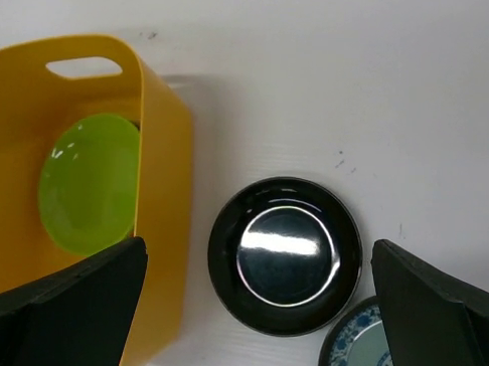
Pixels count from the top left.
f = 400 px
Which way the lime green plate located at column 90, row 169 moves to reach the yellow plastic bin located at column 16, row 108, left or right in the image: left.
The lime green plate located at column 90, row 169 is the target; the vertical direction the yellow plastic bin located at column 16, row 108 needs to travel in the image is down.
